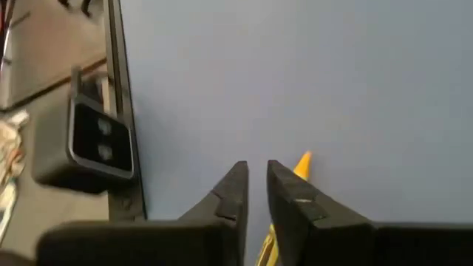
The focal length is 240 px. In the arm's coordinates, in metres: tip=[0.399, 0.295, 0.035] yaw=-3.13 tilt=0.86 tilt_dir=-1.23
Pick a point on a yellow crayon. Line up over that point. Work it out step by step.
Yellow crayon: pixel (302, 164)
Spot straight below the gripper: (272, 186)
Gap right in the image ~ 0.018 m
Gap up in the image ~ 0.010 m
Image right, in the arm's axes = (cos(yaw), sin(yaw)) = (cos(-3.13), sin(-3.13)) = (-1.000, -0.012)
Image up, in the arm's axes = (-sin(yaw), cos(yaw)) = (0.012, -1.000)
Move = gap right * image right + gap up * image up = 0.018 * (-1.000, -0.012) + 0.010 * (0.012, -1.000) = (-0.018, -0.010) m
Target = tip + move = (0.399, 0.295) + (-0.018, -0.010) = (0.381, 0.285) m
Distance to move = sqrt((-0.018)**2 + (-0.010)**2) = 0.021 m
Lined up before the move (within 0.02 m)? 0.021 >= 0.02, so no
